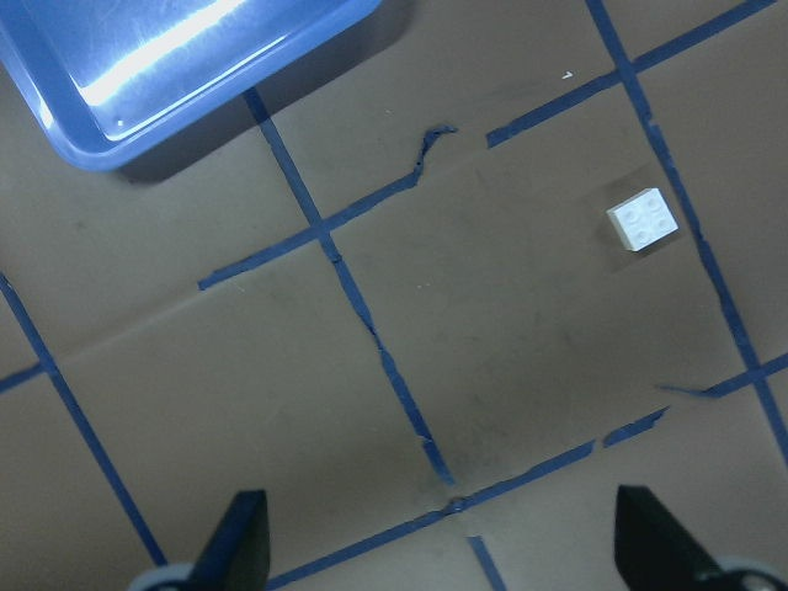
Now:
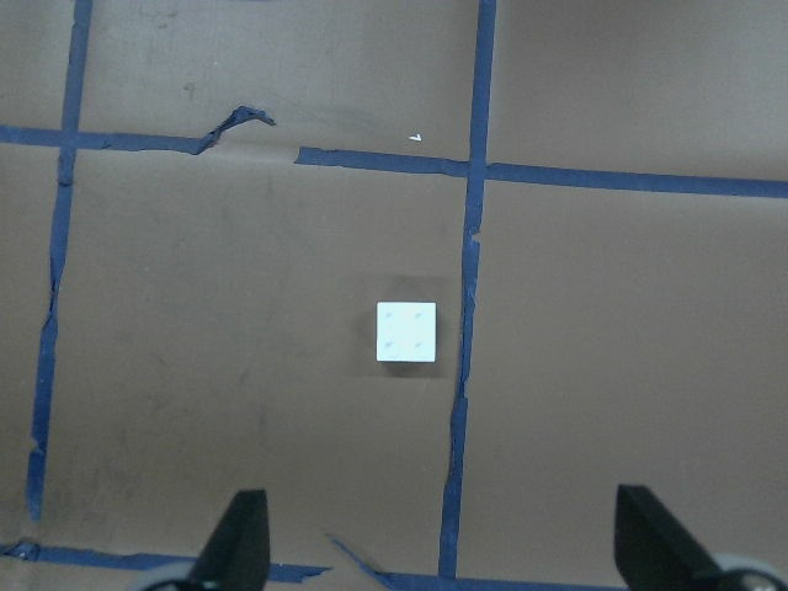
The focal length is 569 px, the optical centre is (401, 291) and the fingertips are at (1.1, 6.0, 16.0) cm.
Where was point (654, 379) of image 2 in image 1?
out of view
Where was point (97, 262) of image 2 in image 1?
[391, 299]
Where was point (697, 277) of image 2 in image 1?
out of view
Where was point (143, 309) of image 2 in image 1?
[441, 312]
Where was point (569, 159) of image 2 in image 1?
[690, 24]
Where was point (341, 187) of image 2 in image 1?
[532, 145]
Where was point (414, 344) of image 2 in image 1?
[658, 224]
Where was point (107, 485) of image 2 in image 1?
[487, 437]
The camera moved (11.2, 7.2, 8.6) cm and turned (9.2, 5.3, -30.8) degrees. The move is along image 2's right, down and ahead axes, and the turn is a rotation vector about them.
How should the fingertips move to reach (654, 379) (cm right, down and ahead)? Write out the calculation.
Same point in image 1: out of view, so can't triangulate
Depth: about 32.6 cm
Right of the camera = (x - centre x) * depth / focal length = (654 - 401) * 32.6 / 569 = 14.5 cm
Down from the camera = (y - centre y) * depth / focal length = (379 - 291) * 32.6 / 569 = 5.0 cm
Offset = (right, down, depth) - fingertips = (14.5, 5.0, 32.6) - (1.1, 6.0, 16.0) = (13.4, -1.0, 16.6) cm
Would the fingertips close on that exact spot? no
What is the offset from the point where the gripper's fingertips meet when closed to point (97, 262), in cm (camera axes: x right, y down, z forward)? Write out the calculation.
Same point in image 1: (391, 299)
Lens distortion: small
Corrected for the turn = (391, 299) rotated by (-9.2, -5.3, 30.8) degrees = (313, 367)
Parallax in x = 313 - 97 = 216 px
Pixels from centre = 313 - 401 = -88 px
Depth = (focal length * move right - pixels from centre * move ahead) / parallax = (569 * 11.2 - (-88) * 8.6) / 216 = (6372.8 - (-756.8)) / 216 = 7129.6 / 216 = 33.0 cm
Right of the camera = (x - centre x) * depth / focal length = (97 - 401) * 33.0 / 569 = -17.6 cm
Down from the camera = (y - centre y) * depth / focal length = (262 - 291) * 33.0 / 569 = -1.7 cm
Offset = (right, down, depth) - fingertips = (-17.6, -1.7, 33.0) - (1.1, 6.0, 16.0) = (-18.7, -7.7, 17.0) cm
Would the fingertips close on that exact spot? no
